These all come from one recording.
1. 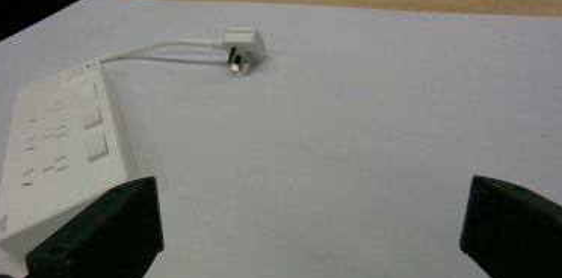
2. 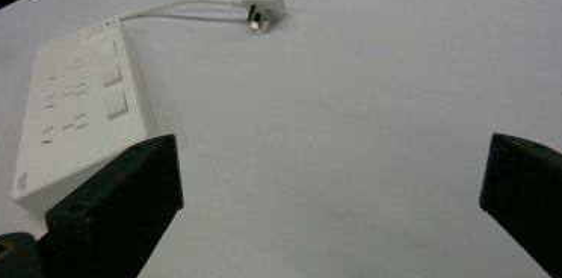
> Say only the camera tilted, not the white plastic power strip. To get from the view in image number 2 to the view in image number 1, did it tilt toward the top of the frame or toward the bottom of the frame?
toward the top of the frame
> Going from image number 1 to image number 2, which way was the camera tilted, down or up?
down
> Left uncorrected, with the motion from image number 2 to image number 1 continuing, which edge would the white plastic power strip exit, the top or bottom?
bottom
